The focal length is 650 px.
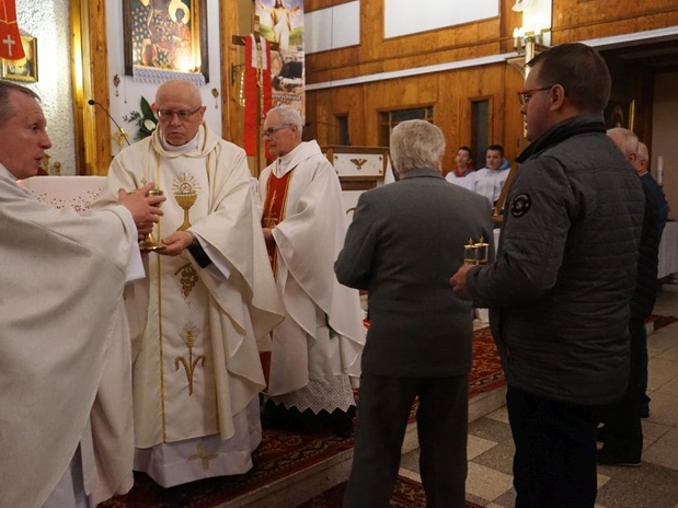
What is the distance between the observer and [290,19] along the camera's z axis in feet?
32.3

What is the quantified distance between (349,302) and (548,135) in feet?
6.35

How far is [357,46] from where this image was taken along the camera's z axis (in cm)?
1128

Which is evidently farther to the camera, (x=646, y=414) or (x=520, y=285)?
(x=646, y=414)

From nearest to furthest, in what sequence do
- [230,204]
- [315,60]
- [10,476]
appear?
[10,476], [230,204], [315,60]

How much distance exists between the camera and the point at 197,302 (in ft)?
9.43

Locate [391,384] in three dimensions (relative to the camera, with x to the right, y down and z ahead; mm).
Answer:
(187, 466, 2321)

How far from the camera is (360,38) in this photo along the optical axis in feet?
36.8

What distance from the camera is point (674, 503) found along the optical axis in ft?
10.5

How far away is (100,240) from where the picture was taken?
189 centimetres

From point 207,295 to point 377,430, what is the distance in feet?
3.31

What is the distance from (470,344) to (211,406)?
120 cm

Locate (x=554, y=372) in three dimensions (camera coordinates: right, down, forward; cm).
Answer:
(62, 34, 189)

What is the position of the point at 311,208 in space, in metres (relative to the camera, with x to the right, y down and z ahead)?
(-0.14, -0.24, 3.39)

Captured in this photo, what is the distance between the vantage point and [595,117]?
187 centimetres

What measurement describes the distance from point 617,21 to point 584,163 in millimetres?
7289

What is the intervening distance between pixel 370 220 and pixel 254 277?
92 centimetres

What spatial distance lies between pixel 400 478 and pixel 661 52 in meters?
8.05

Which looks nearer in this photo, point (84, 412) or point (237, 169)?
point (84, 412)

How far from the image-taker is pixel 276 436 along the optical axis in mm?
3521

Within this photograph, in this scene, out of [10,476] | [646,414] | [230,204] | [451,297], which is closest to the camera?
[10,476]

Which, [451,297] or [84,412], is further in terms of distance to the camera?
[451,297]

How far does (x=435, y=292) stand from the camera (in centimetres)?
228
